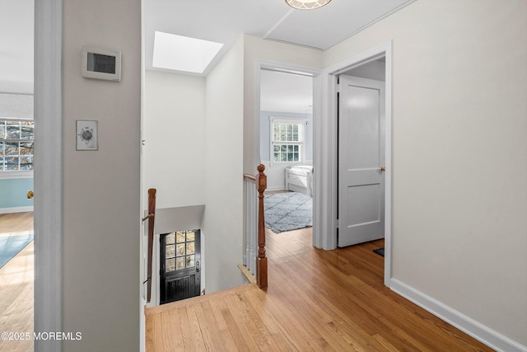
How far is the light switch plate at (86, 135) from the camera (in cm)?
112.0
